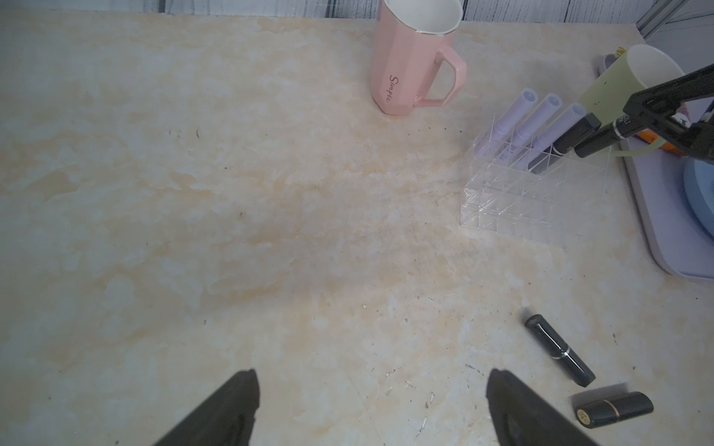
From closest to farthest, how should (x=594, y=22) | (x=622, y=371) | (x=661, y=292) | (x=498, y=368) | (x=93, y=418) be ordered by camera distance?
(x=93, y=418)
(x=498, y=368)
(x=622, y=371)
(x=661, y=292)
(x=594, y=22)

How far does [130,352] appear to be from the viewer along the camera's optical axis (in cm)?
20.7

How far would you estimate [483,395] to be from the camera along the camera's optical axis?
245mm

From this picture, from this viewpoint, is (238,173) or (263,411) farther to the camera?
(238,173)

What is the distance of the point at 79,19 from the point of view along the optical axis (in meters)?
0.296

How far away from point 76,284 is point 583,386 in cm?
48.4

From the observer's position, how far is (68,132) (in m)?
0.253

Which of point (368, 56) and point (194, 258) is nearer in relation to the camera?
point (194, 258)

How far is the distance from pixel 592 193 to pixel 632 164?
88 mm

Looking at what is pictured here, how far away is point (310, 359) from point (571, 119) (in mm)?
328

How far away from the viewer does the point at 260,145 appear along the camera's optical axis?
0.286 meters

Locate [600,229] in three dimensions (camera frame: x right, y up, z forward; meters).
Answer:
(0.317, 0.009, 0.337)

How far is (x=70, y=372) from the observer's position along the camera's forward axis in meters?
0.196

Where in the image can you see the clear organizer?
(533, 201)

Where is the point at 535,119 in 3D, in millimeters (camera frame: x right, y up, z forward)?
(170, 111, 251)

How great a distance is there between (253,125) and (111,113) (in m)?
0.142

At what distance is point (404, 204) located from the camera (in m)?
0.296

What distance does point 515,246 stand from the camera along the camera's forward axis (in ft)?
1.000
